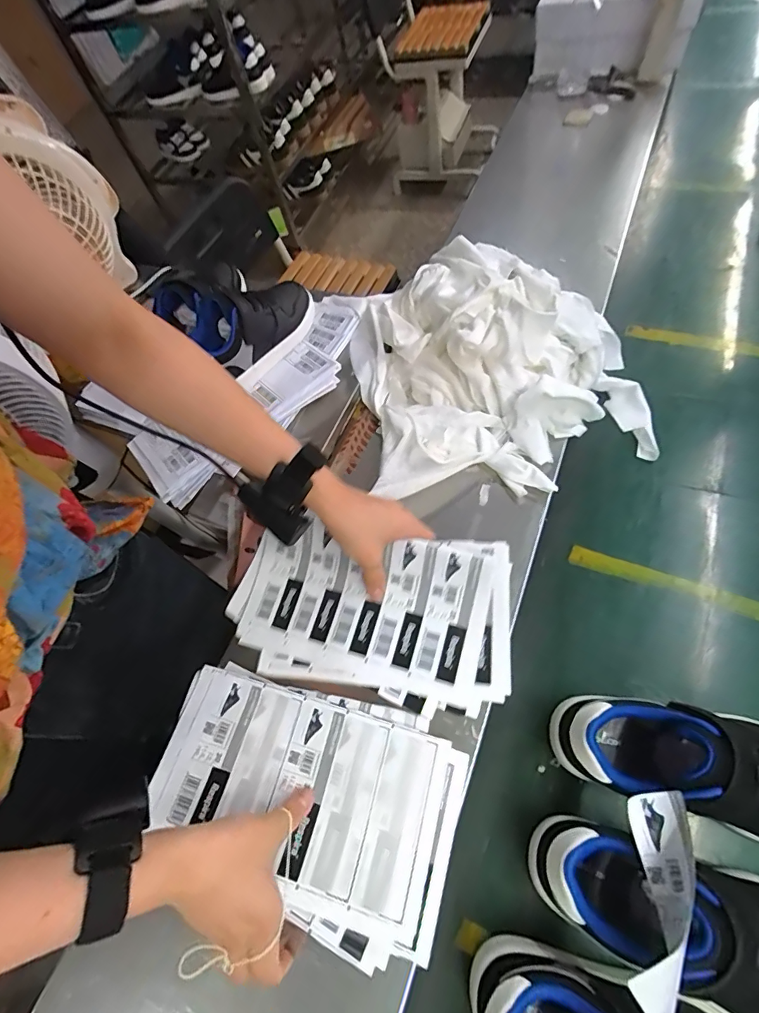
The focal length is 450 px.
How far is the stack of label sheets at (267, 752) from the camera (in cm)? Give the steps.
Opposite edges: (162, 757), (447, 872)
Actual size ≈ 26.6 cm
Size in the image = √((447 − 162)² + (872 − 757)²) = 307 px
Distance = focal length × actual size / size in the image = 450 × 26.6 / 307 = 39.0 cm
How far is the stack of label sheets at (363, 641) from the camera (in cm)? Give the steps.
Opposite edges: (229, 601), (510, 634)
Actual size ≈ 27.5 cm
Size in the image = √((510 − 229)² + (634 − 601)²) = 283 px
Distance = focal length × actual size / size in the image = 450 × 27.5 / 283 = 43.7 cm
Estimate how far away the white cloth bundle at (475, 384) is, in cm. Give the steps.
Opposite edges: (359, 388), (641, 388)
Actual size ≈ 34.2 cm
Size in the image = 641 − 359 = 282 px
Distance = focal length × actual size / size in the image = 450 × 34.2 / 282 = 54.6 cm
